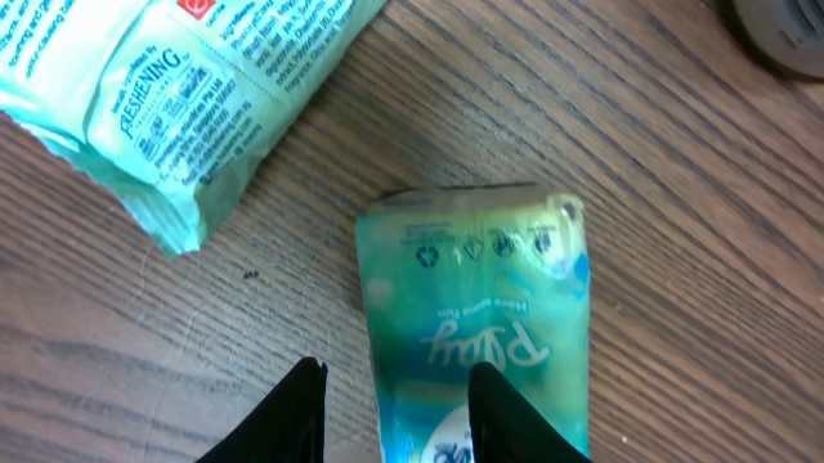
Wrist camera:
[INFO] depth to the green packet located at <473, 261>: 8.8 centimeters
[INFO] the green packet located at <473, 261> side-to-side offset from the jaws: Right 1.4 centimeters
[INFO] hand-cam up/down offset from the tool axis to the green packet located at <473, 261>: Up 2.9 centimeters
